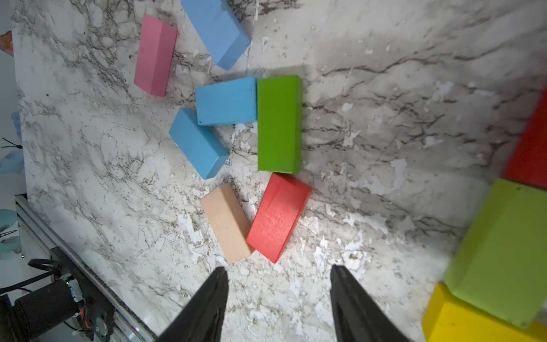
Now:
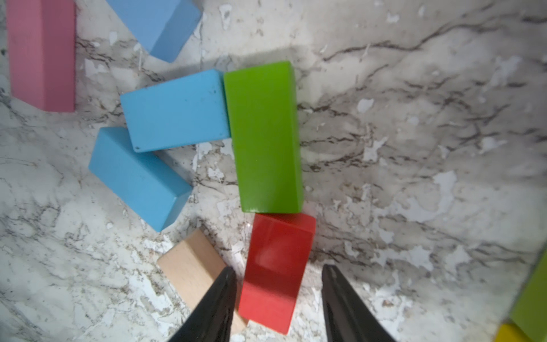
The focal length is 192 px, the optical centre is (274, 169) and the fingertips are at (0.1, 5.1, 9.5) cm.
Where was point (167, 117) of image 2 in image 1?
[220, 104]
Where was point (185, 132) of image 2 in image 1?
[229, 115]
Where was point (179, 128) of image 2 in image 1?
[226, 112]
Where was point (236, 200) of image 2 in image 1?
[255, 166]
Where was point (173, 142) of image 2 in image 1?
[221, 121]
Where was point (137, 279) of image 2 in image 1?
[183, 217]
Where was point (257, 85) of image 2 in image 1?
[276, 88]
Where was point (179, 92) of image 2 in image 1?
[229, 89]
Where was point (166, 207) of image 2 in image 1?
[211, 162]
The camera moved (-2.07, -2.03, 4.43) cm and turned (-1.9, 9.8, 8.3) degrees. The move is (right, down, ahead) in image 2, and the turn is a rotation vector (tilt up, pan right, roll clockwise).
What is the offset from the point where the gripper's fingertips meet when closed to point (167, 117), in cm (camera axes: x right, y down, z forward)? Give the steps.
In image 1: (220, 104)
Lens distortion: small, but non-square pixels can throw off triangulation
Depth by eye ≈ 9.4 cm
Right of the camera ≈ -5.3 cm
Down from the camera ≈ -2.4 cm
Offset = (right, down, depth) - fingertips = (-5.3, -2.4, 9.4) - (0.1, 5.1, 9.5) = (-5.4, -7.5, -0.1) cm
Would closing now pinch that exact spot? no
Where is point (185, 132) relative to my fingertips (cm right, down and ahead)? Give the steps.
In image 1: (229, 115)
Lens distortion: small, but non-square pixels can throw off triangulation
Depth by eye ≈ 9.3 cm
Right of the camera = (x - centre x) × depth / focal length = (185 - 274) × 9.3 / 192 = -4.3 cm
Down from the camera = (y - centre y) × depth / focal length = (132 - 169) × 9.3 / 192 = -1.8 cm
Offset = (right, down, depth) - fingertips = (-4.3, -1.8, 9.3) - (0.1, 5.1, 9.5) = (-4.4, -6.9, -0.2) cm
Would closing now pinch that exact spot? no
